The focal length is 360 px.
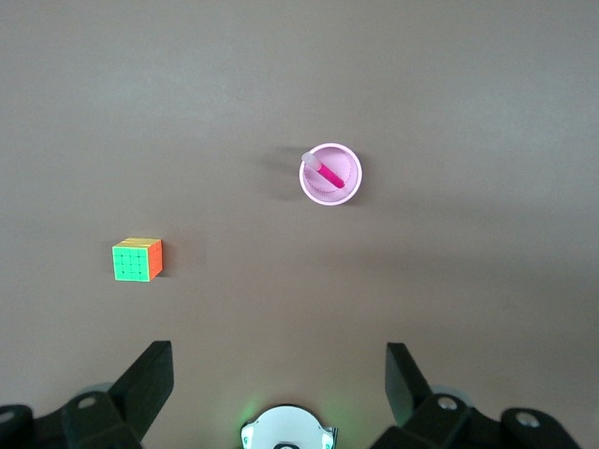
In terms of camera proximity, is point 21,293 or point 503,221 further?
point 21,293

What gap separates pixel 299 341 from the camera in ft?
2.28

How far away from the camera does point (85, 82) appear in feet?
1.93

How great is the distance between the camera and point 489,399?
0.72 m

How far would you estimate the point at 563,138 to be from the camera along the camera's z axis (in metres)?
0.60

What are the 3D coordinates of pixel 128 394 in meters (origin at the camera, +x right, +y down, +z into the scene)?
(-0.055, 0.053, 0.115)

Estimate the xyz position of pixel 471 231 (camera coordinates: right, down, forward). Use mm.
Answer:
(298, 5, 637)

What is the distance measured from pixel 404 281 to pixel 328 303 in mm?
144

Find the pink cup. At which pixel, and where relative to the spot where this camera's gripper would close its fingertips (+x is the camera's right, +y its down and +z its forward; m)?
[330, 174], offset (0.055, -0.146, 0.401)

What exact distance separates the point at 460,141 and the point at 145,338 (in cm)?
67.5

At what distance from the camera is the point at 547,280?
0.66m

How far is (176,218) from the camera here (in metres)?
0.64

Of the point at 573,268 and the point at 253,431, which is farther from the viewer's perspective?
the point at 253,431

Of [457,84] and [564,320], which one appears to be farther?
[564,320]

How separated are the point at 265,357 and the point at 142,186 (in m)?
0.39

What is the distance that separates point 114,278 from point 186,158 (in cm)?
26.5

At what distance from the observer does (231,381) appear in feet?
2.36

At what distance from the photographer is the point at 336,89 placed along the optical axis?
0.58 meters
